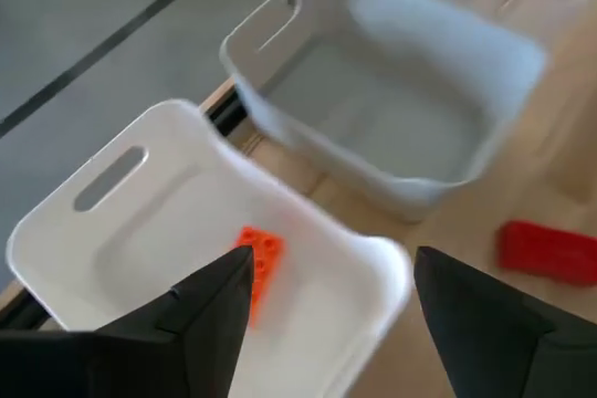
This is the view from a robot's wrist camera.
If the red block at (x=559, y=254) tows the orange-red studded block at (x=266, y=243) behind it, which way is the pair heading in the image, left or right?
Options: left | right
right

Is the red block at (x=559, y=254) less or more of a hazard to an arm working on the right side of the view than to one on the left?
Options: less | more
more

